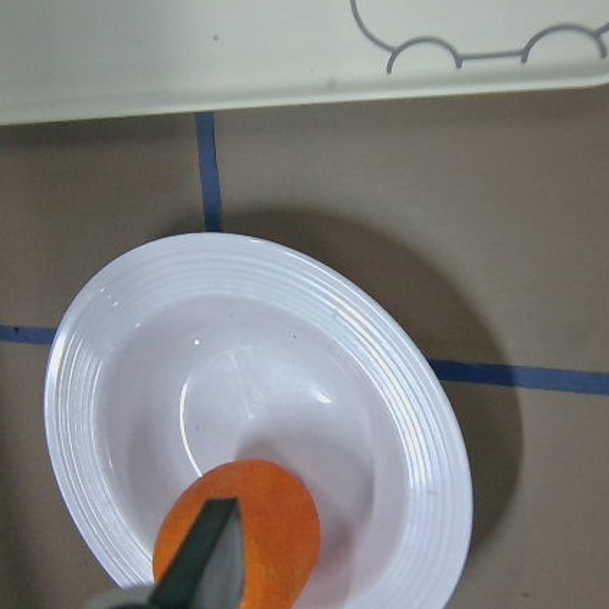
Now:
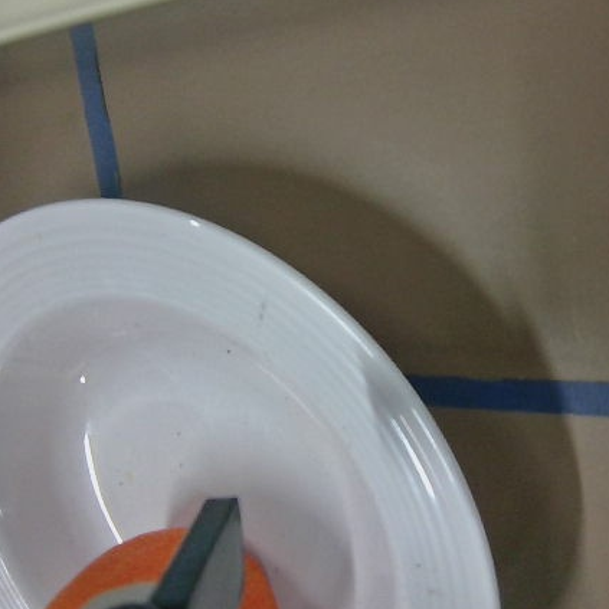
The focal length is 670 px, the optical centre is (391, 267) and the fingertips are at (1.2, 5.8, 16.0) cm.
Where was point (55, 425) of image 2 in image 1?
[158, 384]
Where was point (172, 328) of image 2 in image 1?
[259, 320]
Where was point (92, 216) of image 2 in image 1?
[222, 244]
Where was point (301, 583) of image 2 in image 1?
[333, 497]
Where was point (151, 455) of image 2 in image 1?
[226, 407]
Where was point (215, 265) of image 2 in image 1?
[304, 282]
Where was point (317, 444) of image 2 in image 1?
[351, 401]
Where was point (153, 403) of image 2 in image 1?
[231, 371]
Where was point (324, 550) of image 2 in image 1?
[351, 475]
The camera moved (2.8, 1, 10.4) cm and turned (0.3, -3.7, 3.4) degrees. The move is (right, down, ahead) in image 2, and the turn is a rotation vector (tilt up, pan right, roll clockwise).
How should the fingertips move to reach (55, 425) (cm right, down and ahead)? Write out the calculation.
In image 1: (158, 384)
Lens distortion: small
Without the rotation = (158, 384) rotated by (-0.3, 3.7, -3.4) degrees = (213, 397)
Disparity in x = 213 - 55 = 158 px
Pixels from centre = 213 - 391 = -178 px
Depth = (focal length × move right - pixels from centre × move ahead) / disparity = (670 × 2.8 - (-178) × 10.4) / 158 = (1876 - (-1851.2)) / 158 = 3727.2 / 158 = 23.6 cm
Right of the camera = (x - centre x) × depth / focal length = (55 - 391) × 23.6 / 670 = -11.8 cm
Down from the camera = (y - centre y) × depth / focal length = (425 - 267) × 23.6 / 670 = 5.6 cm
From the fingertips = (right, down, depth) - fingertips = (-11.8, 5.6, 23.6) - (1.2, 5.8, 16.0) = (-13.0, -0.2, 7.6) cm
Between the fingers? no
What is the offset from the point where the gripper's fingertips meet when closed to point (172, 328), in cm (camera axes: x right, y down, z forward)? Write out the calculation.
In image 1: (259, 320)
Lens distortion: small
Without the rotation = (259, 320) rotated by (-0.3, 3.7, -3.4) degrees = (307, 329)
Disparity in x = 307 - 172 = 135 px
Pixels from centre = 307 - 391 = -84 px
Depth = (focal length × move right - pixels from centre × move ahead) / disparity = (670 × 2.8 - (-84) × 10.4) / 135 = (1876 - (-873.6)) / 135 = 2749.6 / 135 = 20.4 cm
Right of the camera = (x - centre x) × depth / focal length = (172 - 391) × 20.4 / 670 = -6.7 cm
Down from the camera = (y - centre y) × depth / focal length = (328 - 267) × 20.4 / 670 = 1.9 cm
From the fingertips = (right, down, depth) - fingertips = (-6.7, 1.9, 20.4) - (1.2, 5.8, 16.0) = (-7.9, -3.9, 4.4) cm
Between the fingers? no
